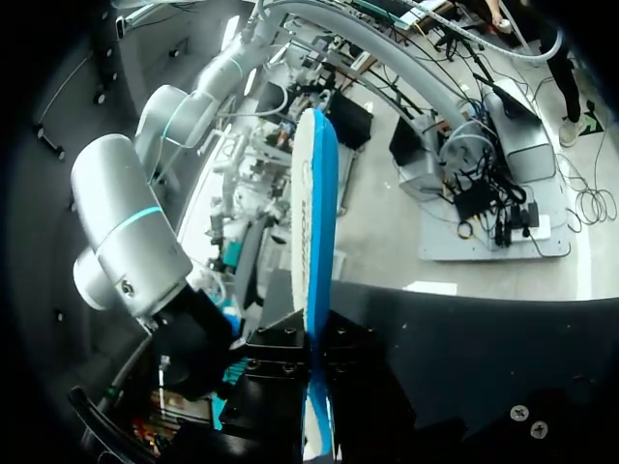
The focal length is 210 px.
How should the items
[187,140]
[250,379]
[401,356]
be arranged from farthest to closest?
[187,140], [401,356], [250,379]

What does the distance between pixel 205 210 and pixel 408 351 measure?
5155 mm

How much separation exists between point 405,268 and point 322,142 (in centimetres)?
118.1

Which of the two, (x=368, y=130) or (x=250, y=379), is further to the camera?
(x=368, y=130)

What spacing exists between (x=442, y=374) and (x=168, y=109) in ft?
2.22

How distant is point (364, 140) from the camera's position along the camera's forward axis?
1.99 meters

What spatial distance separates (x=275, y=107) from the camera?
1856mm

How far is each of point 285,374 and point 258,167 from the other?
4.00m

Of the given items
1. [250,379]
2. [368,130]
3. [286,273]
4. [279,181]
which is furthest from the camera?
[279,181]

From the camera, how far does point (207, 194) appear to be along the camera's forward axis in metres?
4.46

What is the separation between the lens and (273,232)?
1.48 meters

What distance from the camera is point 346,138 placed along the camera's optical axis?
6.635ft

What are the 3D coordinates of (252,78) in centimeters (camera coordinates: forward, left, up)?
(443.4, 184.7, 467.2)

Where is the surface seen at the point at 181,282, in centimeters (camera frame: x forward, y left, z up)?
(16.1, 12.8, -4.3)

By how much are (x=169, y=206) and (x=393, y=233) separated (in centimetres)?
514.7

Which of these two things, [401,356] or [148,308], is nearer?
[148,308]

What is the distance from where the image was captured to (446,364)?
14.9 cm

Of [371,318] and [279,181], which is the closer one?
[371,318]

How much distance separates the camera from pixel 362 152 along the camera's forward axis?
202.4cm

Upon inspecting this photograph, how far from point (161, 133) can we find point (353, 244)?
1.54m

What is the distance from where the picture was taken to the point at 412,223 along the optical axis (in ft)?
3.82

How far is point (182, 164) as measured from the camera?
13.802 feet

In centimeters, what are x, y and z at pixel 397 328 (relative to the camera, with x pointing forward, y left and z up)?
(22.8, -10.4, -11.5)
